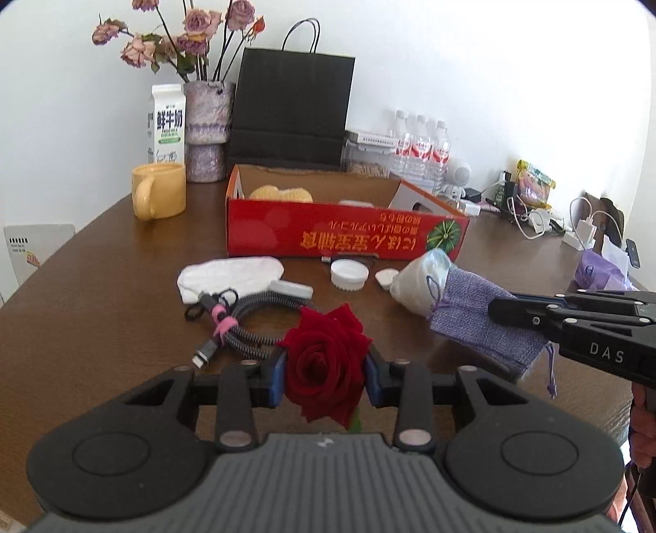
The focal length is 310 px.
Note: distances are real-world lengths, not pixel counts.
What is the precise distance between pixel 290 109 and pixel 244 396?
0.663 m

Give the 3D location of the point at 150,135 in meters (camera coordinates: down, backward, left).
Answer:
(-0.300, -0.533, 0.380)

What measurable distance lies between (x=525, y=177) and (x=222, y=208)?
0.928 metres

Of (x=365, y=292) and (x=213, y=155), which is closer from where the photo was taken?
(x=365, y=292)

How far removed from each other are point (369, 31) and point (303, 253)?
67.1 cm

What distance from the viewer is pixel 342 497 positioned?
43 millimetres

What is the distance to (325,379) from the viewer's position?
12.9 centimetres

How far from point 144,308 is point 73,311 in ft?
0.268

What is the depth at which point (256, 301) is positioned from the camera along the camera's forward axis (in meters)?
0.265

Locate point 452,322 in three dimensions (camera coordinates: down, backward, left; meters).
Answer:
(0.036, -0.214, -0.095)

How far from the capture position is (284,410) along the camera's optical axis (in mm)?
185

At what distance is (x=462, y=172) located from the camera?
0.770 m

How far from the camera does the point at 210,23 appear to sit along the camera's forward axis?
1.343 feet

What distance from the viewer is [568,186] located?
0.901 meters

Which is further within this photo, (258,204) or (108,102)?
(108,102)

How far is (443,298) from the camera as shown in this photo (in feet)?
0.716

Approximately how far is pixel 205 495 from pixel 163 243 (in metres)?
0.389

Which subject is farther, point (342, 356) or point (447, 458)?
point (342, 356)

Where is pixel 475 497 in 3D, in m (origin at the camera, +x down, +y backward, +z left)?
(0.040, -0.038, -0.026)

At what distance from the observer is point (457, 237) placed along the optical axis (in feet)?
1.348

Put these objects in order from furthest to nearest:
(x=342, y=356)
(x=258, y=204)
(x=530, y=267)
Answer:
(x=530, y=267) > (x=258, y=204) > (x=342, y=356)

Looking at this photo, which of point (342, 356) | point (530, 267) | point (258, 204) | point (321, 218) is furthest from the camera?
point (530, 267)

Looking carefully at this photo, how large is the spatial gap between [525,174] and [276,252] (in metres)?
0.914
